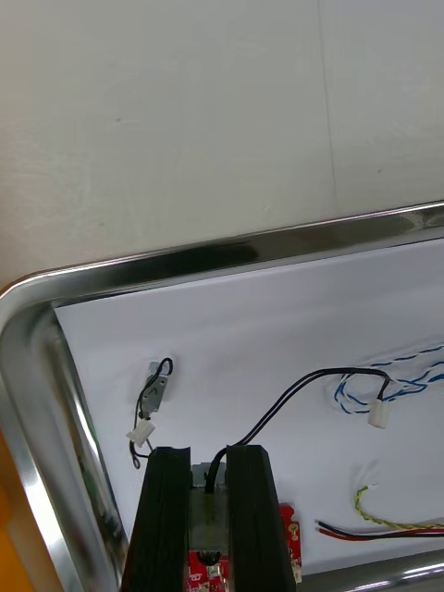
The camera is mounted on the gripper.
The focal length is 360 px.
distance camera to point x=193, y=16 (cm): 15
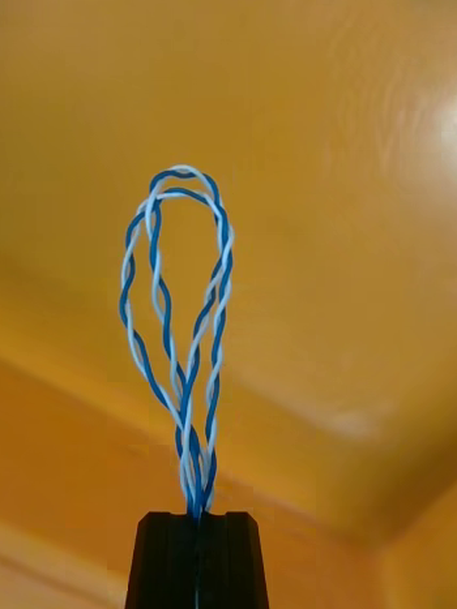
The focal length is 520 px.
distance camera to point x=176, y=184 (cm): 18
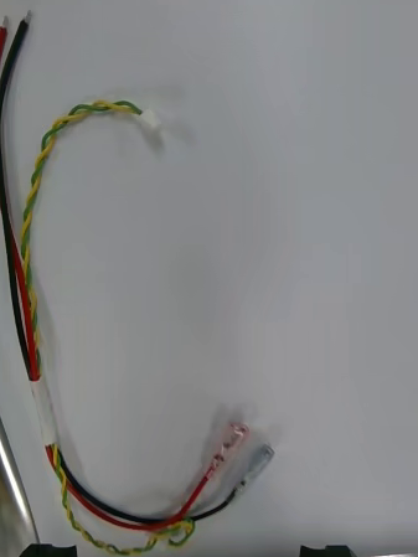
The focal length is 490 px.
distance camera to point x=287, y=142 (cm): 13
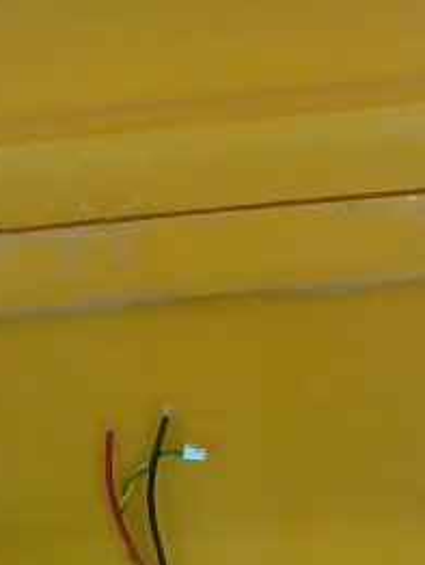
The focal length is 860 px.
distance camera to point x=255, y=402 (cm): 23
